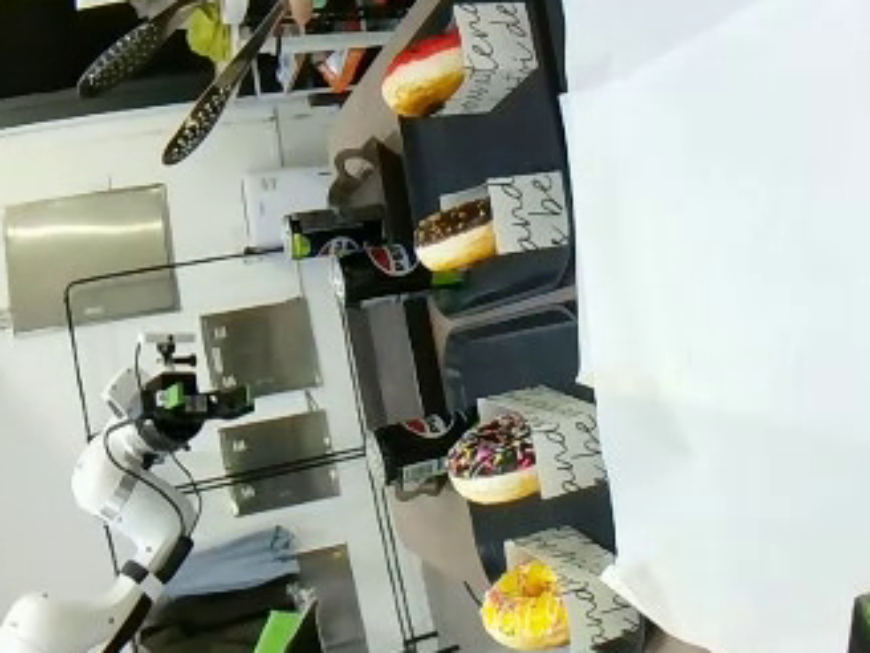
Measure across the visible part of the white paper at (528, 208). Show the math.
True size ≈ 5.1 cm
Edges: (524, 177), (535, 250)
Apparent size = sqrt((535 - 524)^2 + (250 - 177)^2) = 74 px
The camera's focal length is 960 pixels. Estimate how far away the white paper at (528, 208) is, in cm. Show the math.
Distance from the camera = focal length * true size / apparent size = 960 * 5.1 / 74 = 66.2 cm
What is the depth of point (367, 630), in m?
4.68
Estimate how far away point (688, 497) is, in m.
0.51
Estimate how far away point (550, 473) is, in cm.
67.0
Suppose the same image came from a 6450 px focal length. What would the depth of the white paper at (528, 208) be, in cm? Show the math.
Distance from the camera = focal length * true size / apparent size = 6450 * 5.1 / 74 = 444.5 cm
